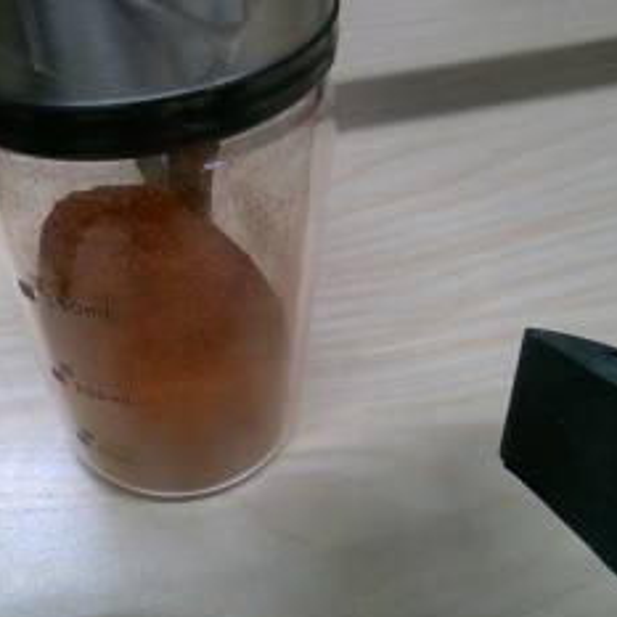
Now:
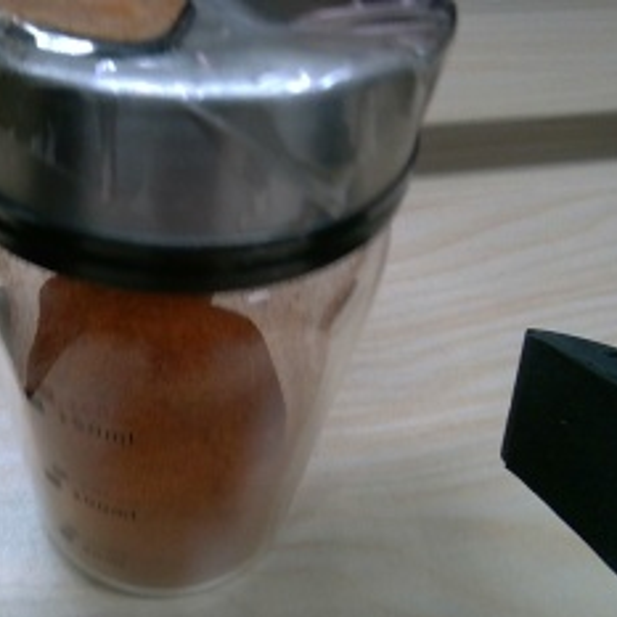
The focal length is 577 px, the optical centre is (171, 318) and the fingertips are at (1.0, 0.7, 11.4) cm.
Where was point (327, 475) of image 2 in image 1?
[337, 391]
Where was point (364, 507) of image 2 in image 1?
[374, 418]
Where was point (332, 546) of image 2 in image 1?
[341, 453]
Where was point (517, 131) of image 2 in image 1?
[548, 60]
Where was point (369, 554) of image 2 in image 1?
[377, 459]
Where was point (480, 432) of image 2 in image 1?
[496, 346]
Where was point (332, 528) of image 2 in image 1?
[342, 438]
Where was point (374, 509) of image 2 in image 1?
[383, 420]
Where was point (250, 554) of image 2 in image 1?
[258, 457]
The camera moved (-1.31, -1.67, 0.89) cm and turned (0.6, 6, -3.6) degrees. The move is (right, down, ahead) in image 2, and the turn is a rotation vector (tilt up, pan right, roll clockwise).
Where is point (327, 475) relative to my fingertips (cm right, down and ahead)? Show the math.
Match in image 1: (337, 391)
Lens distortion: small
Corrected for the turn = (337, 391) rotated by (-0.6, -6, 3.6) degrees = (269, 404)
Parallax in y = 404 - 475 = -71 px
Pixels from centre = 404 - 318 = 86 px
Depth = (focal length * move down - pixels from centre * move ahead) / parallax = (577 * (-1.67) - 86 * 0.89) / (-71) = (-963.59 - 76.54) / (-71) = -1040.13 / (-71) = 14.6 cm
Right of the camera = (x - centre x) * depth / focal length = (327 - 171) * 14.6 / 577 = 3.9 cm
Down from the camera = (y - centre y) * depth / focal length = (475 - 318) * 14.6 / 577 = 4.0 cm
From the fingertips = (right, down, depth) - fingertips = (3.9, 4.0, 14.6) - (1.0, 0.7, 11.4) = (2.9, 3.3, 3.2) cm
Between the fingers? no
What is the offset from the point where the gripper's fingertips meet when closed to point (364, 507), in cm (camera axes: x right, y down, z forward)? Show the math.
Match in image 1: (374, 418)
Lens distortion: small
Corrected for the turn = (374, 418) rotated by (-0.6, -6, 3.6) degrees = (302, 432)
Parallax in y = 432 - 507 = -75 px
Pixels from centre = 432 - 318 = 114 px
Depth = (focal length * move down - pixels from centre * move ahead) / parallax = (577 * (-1.67) - 114 * 0.89) / (-75) = (-963.59 - 101.46) / (-75) = -1065.05 / (-75) = 14.2 cm
Right of the camera = (x - centre x) * depth / focal length = (364 - 171) * 14.2 / 577 = 4.7 cm
Down from the camera = (y - centre y) * depth / focal length = (507 - 318) * 14.2 / 577 = 4.7 cm
From the fingertips = (right, down, depth) - fingertips = (4.7, 4.7, 14.2) - (1.0, 0.7, 11.4) = (3.7, 4.0, 2.8) cm
Between the fingers? no
